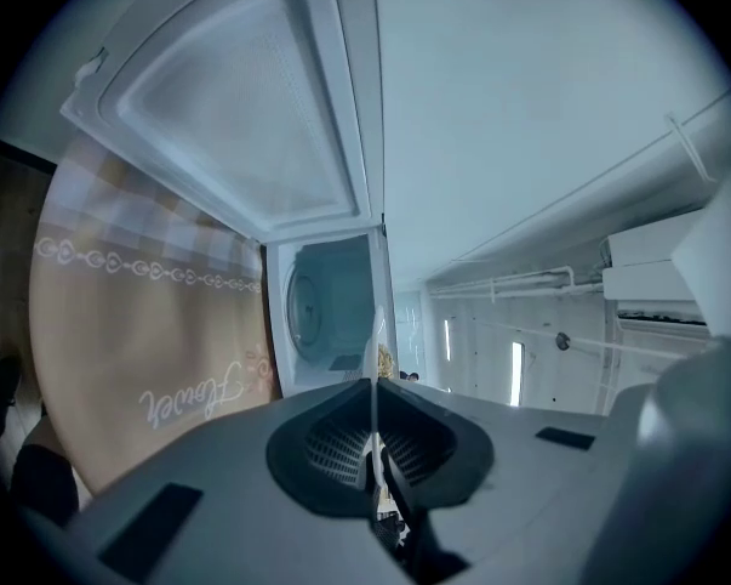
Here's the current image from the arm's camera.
Operator: Which is farther away in this picture, the point at (453, 318) or the point at (457, 272)? Format: JSON
Robot: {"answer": "point at (453, 318)"}
Operator: Which is farther away in this picture, the point at (485, 236) or the point at (321, 317)? Format: JSON
Robot: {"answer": "point at (485, 236)"}
Operator: Which is farther away in this picture, the point at (331, 177) or the point at (435, 227)? Format: JSON
Robot: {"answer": "point at (435, 227)"}
Operator: Estimate how far from the lens the point at (369, 123) is. [meters] Format: JSON
Robot: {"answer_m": 0.12}
